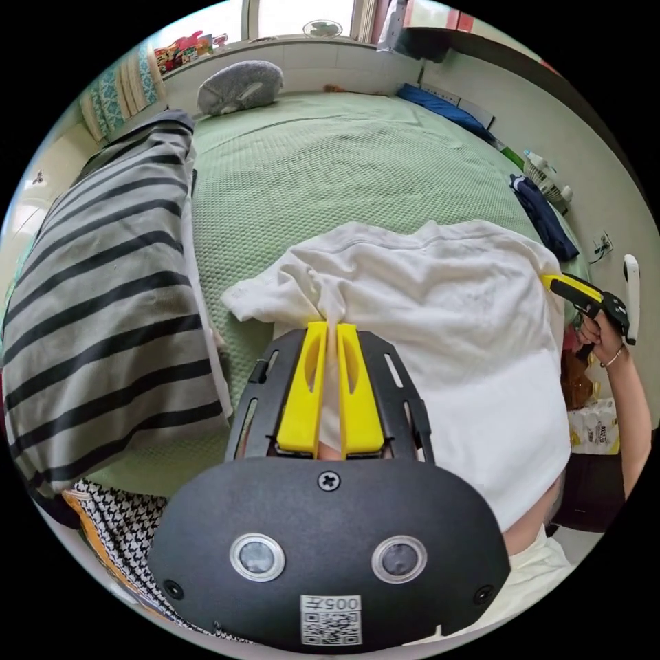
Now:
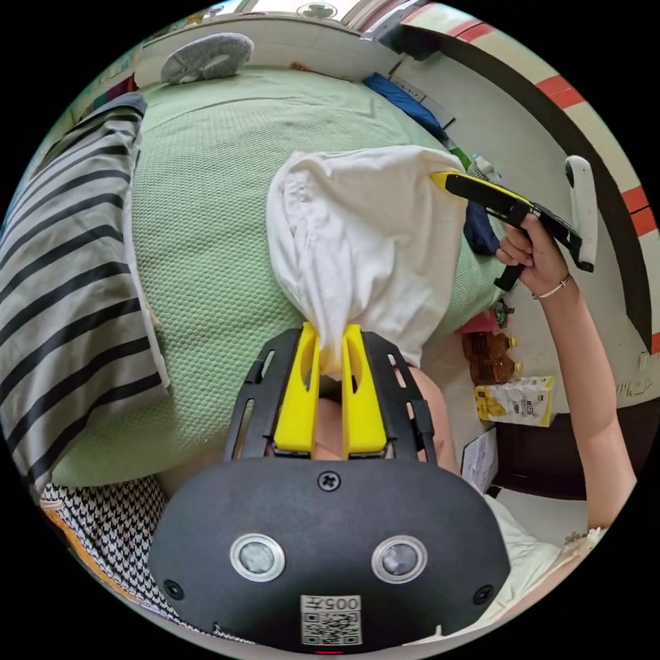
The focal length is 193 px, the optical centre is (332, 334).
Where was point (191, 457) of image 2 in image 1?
hidden
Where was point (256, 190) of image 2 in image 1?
[328, 201]
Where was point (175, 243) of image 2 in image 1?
[243, 258]
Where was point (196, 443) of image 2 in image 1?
hidden
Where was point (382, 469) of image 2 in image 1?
on the gripper
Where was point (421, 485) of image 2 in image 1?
on the gripper
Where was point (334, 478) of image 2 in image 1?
on the gripper
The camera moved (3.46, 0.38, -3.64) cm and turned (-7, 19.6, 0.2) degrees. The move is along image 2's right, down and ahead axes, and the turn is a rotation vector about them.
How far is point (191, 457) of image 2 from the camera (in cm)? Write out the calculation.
Match in image 1: hidden, so can't triangulate
Depth by eye ≈ 20.4 cm
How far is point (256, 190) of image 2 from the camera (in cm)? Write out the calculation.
Match in image 1: (328, 201)
Lens distortion: too large to triangulate
Depth by eye ≈ 24.2 cm
